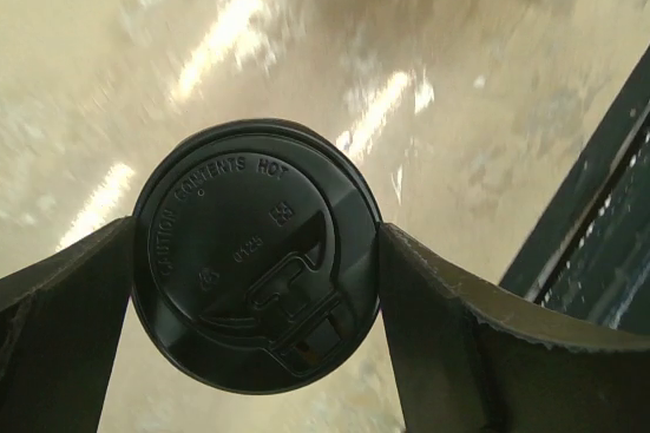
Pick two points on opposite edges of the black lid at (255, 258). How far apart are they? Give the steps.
True size ~ 8.3 cm
Endpoints: (254, 392), (258, 121)
Apparent size = sqrt((258 - 254)**2 + (392 - 121)**2) = 271 px
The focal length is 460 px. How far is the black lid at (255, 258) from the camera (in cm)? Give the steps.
Depth = focal length * true size / apparent size = 460 * 8.3 / 271 = 14.1 cm
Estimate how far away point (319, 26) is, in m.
0.337
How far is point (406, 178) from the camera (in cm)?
35.4
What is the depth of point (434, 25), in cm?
35.1
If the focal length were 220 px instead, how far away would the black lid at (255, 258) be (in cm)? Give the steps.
Depth = focal length * true size / apparent size = 220 * 8.3 / 271 = 6.7 cm
